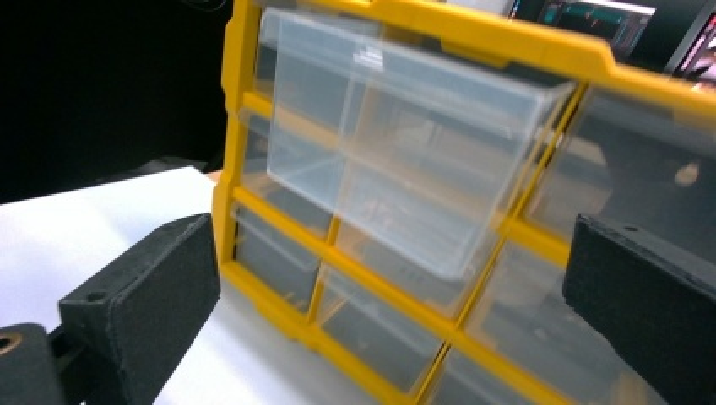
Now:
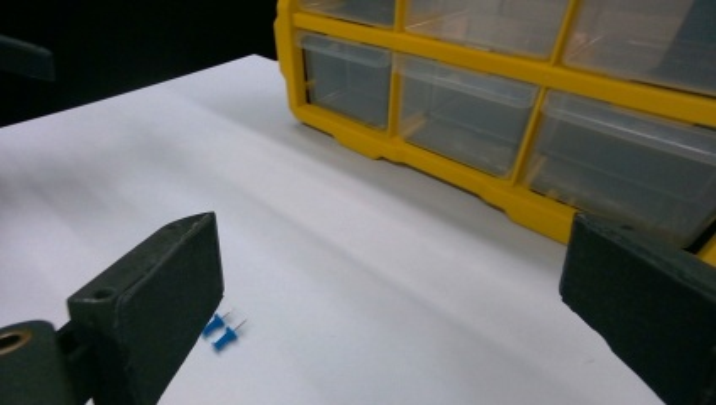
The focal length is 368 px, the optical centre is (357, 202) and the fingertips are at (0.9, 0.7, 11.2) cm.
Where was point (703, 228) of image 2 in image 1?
out of view
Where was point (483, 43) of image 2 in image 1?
[401, 286]
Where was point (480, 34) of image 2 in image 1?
[399, 278]
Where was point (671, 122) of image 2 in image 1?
out of view
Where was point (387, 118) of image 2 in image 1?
[308, 306]
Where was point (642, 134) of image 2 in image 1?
out of view
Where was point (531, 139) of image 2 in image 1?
[432, 379]
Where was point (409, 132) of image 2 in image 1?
[327, 318]
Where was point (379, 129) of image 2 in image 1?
[299, 306]
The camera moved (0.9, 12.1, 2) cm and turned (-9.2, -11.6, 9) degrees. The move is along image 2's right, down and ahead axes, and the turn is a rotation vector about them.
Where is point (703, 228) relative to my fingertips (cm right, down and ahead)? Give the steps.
Match in image 1: out of view, so can't triangulate
Depth ≈ 22.0 cm
Right of the camera ≈ 20.9 cm
Down from the camera ≈ 1.6 cm
Offset = (right, down, depth) - fingertips = (20.9, 1.6, 22.0) - (0.9, 0.7, 11.2) = (20.0, 0.9, 10.8) cm
If I closed now, would that point be between the fingertips? no
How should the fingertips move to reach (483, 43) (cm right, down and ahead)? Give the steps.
Match in image 1: (401, 286)
Lens distortion: small
Without the rotation = (401, 286) rotated by (9.2, 11.6, -9) degrees = (486, 214)
Disparity in y = 214 - 43 = 171 px
Pixels from centre = 214 - 202 = 12 px
Depth = (focal length × move down - pixels from centre × move ahead) / disparity = (368 × 12.1 - 12 × 2) / 171 = (4452.8 - 24) / 171 = 4428.8 / 171 = 25.9 cm
Right of the camera ≈ 9.0 cm
Down from the camera ≈ -11.3 cm
Offset = (right, down, depth) - fingertips = (9.0, -11.3, 25.9) - (0.9, 0.7, 11.2) = (8.1, -12.0, 14.7) cm
If I closed now, would that point be between the fingertips? no
